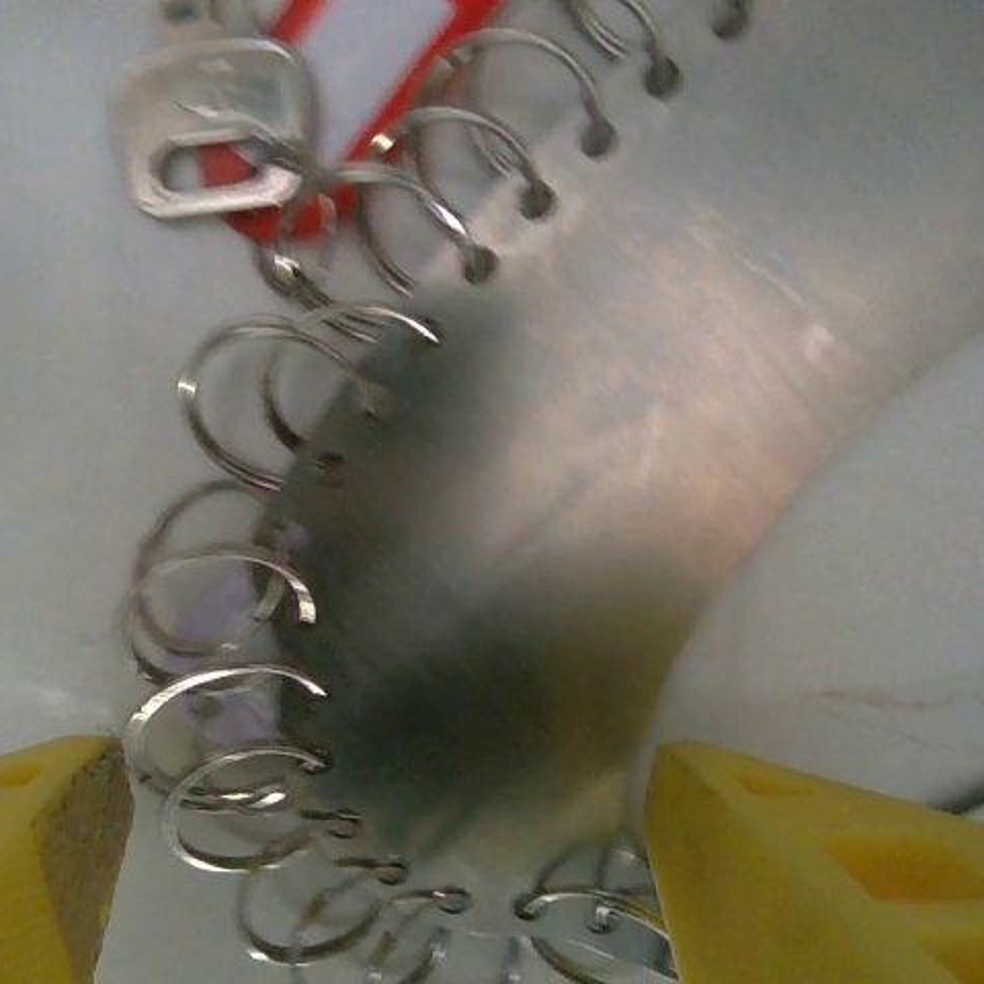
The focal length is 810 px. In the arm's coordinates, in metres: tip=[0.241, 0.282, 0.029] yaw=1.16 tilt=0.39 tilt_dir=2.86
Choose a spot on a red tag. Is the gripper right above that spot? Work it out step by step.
Red tag: pixel (425, 46)
Spot straight below the gripper: (392, 747)
Gap right in the image ≈ 0.003 m
Gap up in the image ≈ 0.088 m
Image right, in the arm's axes = (cos(yaw), sin(yaw)) = (cos(1.16), sin(1.16)) = (0.399, 0.917)
Image up, in the arm's axes = (-sin(yaw), cos(yaw)) = (-0.917, 0.399)
Move = gap right × image right + gap up × image up = 0.003 × (0.399, 0.917) + 0.088 × (-0.917, 0.399) = (-0.079, 0.038) m
New position = tip + move = (0.241, 0.282) + (-0.079, 0.038) = (0.162, 0.320) m
Distance to move = √((-0.079)² + 0.038²) = 0.088 m
Lined up (within 0.02 m)? 0.088 ≥ 0.02, so no
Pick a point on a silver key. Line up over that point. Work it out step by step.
Silver key: pixel (220, 83)
Spot straight below the gripper: (392, 747)
Gap right in the image ≈ -0.022 m
Gap up in the image ≈ 0.084 m
Image right, in the arm's axes = (cos(yaw), sin(yaw)) = (cos(1.16), sin(1.16)) = (0.399, 0.917)
Image up, in the arm's axes = (-sin(yaw), cos(yaw)) = (-0.917, 0.399)
Move = gap right × image right + gap up × image up = -0.022 × (0.399, 0.917) + 0.084 × (-0.917, 0.399) = (-0.086, 0.013) m
New position = tip + move = (0.241, 0.282) + (-0.086, 0.013) = (0.155, 0.295) m
Distance to move = √((-0.086)² + 0.013²) = 0.087 m
Already lined up (within 0.02 m)? 0.087 ≥ 0.02, so no
